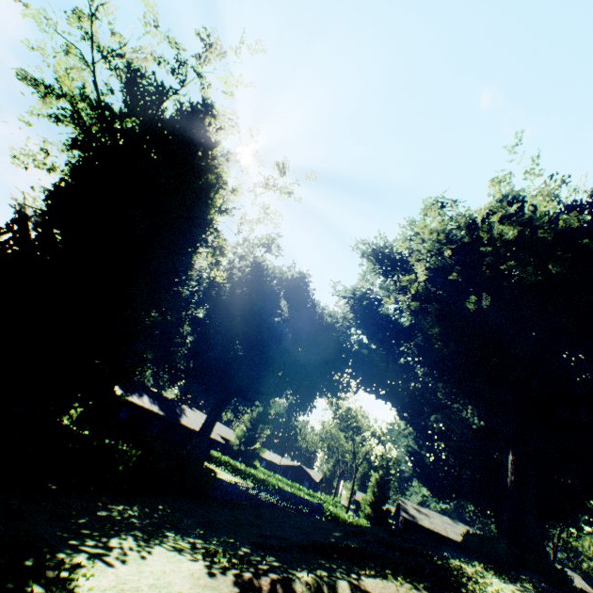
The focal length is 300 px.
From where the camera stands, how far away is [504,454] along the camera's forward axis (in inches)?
924

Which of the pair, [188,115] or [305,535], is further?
[188,115]

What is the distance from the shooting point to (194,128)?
43.4ft

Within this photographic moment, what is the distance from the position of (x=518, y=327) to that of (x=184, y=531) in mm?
25189

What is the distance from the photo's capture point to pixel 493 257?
24250mm

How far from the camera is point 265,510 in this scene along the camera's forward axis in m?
22.7

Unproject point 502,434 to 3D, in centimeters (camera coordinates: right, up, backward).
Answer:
(1670, -1125, -2443)

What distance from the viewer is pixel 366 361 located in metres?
28.3

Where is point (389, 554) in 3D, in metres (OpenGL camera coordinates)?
(4.08, -11.41, -13.25)

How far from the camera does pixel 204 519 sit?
15.9 m

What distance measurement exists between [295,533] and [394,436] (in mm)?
29721

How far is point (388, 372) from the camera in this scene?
26.5 m

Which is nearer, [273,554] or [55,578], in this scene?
[55,578]

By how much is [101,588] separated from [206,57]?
16114 millimetres

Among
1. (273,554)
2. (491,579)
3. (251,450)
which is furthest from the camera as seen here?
(251,450)

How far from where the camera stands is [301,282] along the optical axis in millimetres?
36814

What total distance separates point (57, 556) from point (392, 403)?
25.1 metres

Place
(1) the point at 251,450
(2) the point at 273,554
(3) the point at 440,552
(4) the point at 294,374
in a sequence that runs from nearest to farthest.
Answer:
1. (2) the point at 273,554
2. (3) the point at 440,552
3. (4) the point at 294,374
4. (1) the point at 251,450

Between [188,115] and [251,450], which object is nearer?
[188,115]

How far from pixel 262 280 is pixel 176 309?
10.8 metres

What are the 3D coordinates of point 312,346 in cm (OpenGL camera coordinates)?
(184, -577, -3421)

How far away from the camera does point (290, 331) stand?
35933mm

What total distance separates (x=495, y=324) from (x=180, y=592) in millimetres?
23631
